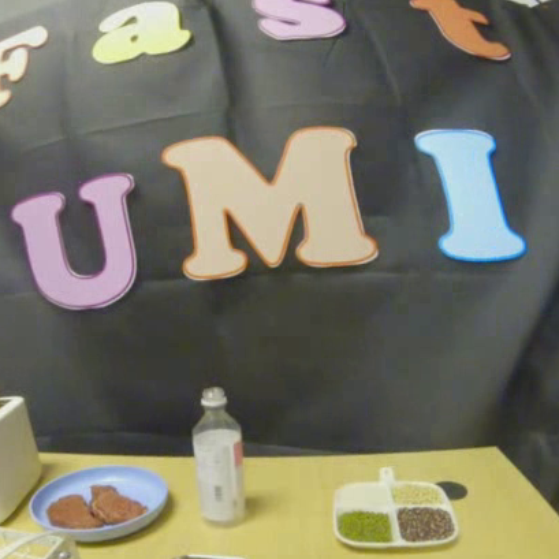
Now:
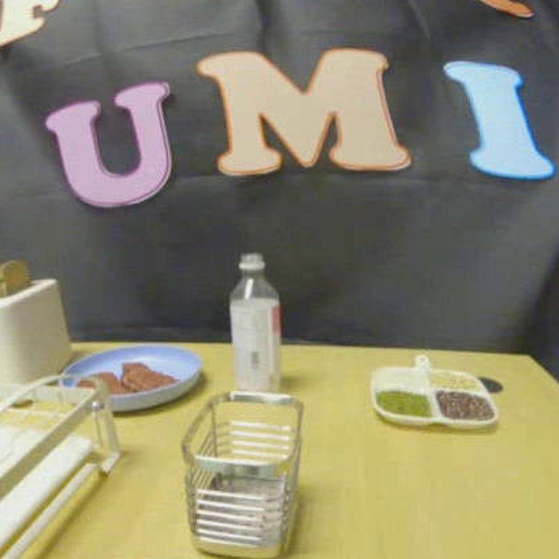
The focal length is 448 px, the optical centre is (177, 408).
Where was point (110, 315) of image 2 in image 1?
[80, 421]
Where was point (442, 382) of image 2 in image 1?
[404, 496]
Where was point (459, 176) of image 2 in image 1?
[427, 265]
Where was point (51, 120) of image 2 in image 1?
[17, 212]
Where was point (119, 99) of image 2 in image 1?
[84, 191]
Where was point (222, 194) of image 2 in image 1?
[189, 296]
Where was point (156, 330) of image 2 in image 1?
[126, 436]
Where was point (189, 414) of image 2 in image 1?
[154, 554]
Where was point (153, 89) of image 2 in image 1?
[118, 181]
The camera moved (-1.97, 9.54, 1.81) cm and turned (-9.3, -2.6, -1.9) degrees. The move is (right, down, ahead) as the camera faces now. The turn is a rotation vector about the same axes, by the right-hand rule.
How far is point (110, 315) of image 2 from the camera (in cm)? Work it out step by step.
Same point in image 1: (80, 421)
Lens distortion: too large to triangulate
Depth ≈ 95.5 cm
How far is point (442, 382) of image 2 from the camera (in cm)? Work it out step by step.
Same point in image 1: (404, 496)
Lens distortion: too large to triangulate
Depth ≈ 51.0 cm
